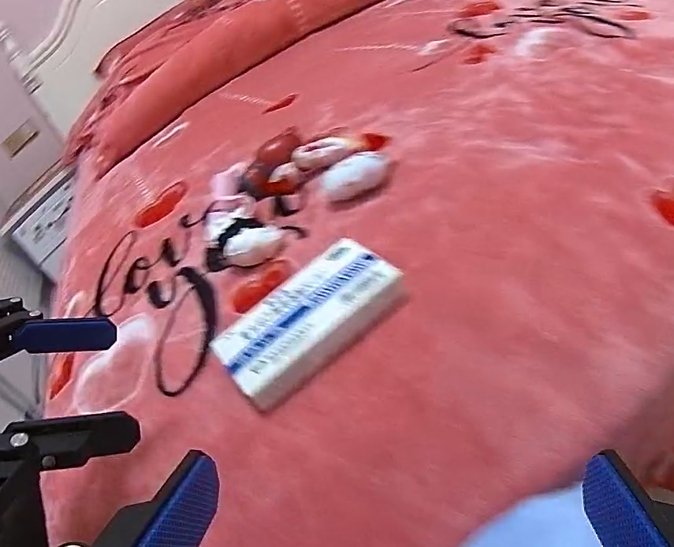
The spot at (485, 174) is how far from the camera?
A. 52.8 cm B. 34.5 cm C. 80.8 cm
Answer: B
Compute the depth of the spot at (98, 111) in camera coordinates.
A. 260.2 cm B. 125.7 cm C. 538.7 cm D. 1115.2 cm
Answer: B
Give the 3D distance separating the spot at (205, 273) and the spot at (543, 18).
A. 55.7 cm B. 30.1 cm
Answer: A
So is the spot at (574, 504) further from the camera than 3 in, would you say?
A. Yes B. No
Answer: A
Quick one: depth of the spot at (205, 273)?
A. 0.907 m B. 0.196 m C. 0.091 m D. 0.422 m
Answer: D
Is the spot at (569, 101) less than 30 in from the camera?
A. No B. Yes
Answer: B
